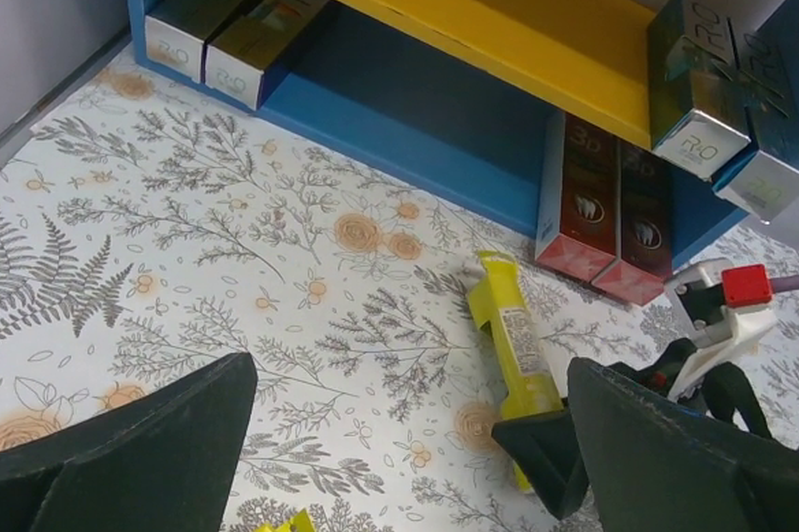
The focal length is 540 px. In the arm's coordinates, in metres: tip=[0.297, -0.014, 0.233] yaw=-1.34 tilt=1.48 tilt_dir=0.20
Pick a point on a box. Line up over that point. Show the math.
Box: at (697, 101)
Where the gripper would land: (289, 519)
Error right in the image: about 0.205 m
Error up in the image: about 0.243 m
Image right, in the arm's axes = (cos(yaw), sin(yaw)) = (cos(-1.34), sin(-1.34)) = (0.229, -0.973)
Image up, in the arm's axes = (-sin(yaw), cos(yaw)) = (0.973, 0.229)
Move = error right * image right + error up * image up = 0.205 * (0.229, -0.973) + 0.243 * (0.973, 0.229) = (0.283, -0.144) m
New position = tip + move = (0.297, -0.014) + (0.283, -0.144) = (0.580, -0.158) m
Length of the move = sqrt(0.283^2 + (-0.144)^2) = 0.318 m
Lined up before the move (within 0.02 m)? 0.318 >= 0.02, so no
